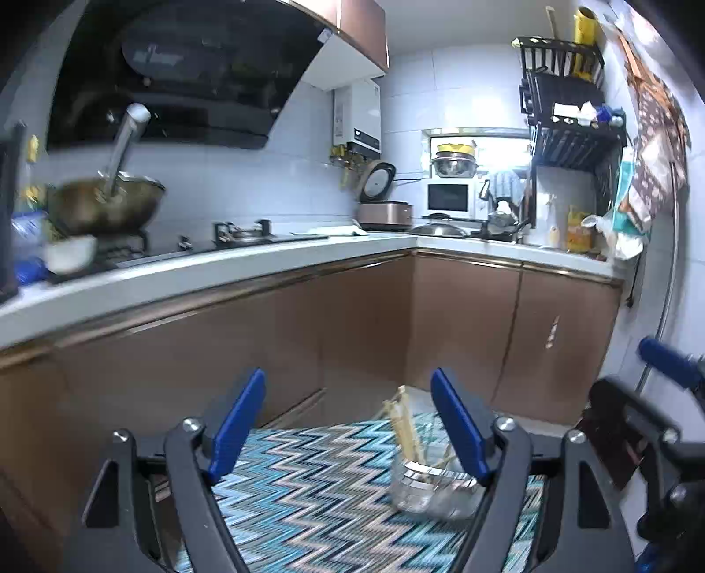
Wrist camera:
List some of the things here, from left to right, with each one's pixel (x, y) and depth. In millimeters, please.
1. white water heater: [357, 124], 1303 mm
2. rice cooker: [375, 212], 1474 mm
3. stainless steel pot: [382, 215], 1458 mm
4. stainless steel pot: [446, 164], 1408 mm
5. white microwave: [455, 198], 1421 mm

